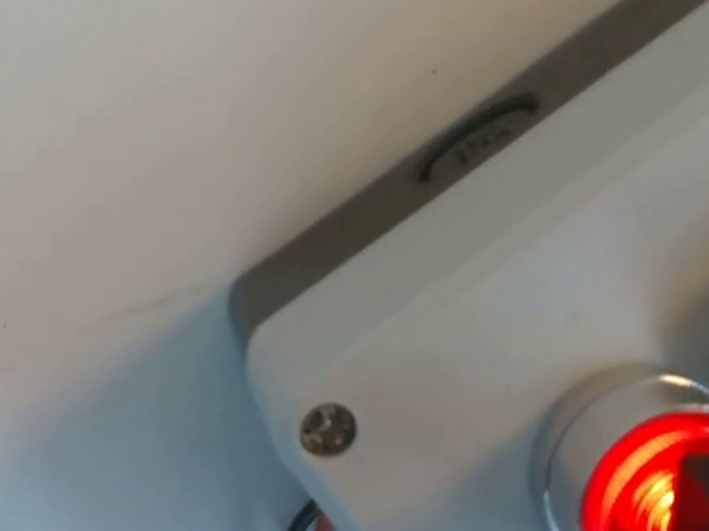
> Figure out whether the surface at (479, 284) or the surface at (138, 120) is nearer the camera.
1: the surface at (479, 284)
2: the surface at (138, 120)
1
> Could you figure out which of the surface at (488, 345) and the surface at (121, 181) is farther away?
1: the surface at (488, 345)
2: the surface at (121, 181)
2
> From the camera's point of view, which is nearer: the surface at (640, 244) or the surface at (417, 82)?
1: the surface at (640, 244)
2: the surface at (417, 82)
1
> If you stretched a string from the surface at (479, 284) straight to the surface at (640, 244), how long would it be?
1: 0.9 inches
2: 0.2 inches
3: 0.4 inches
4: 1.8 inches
1
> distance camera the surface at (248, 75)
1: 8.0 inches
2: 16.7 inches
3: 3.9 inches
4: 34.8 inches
1
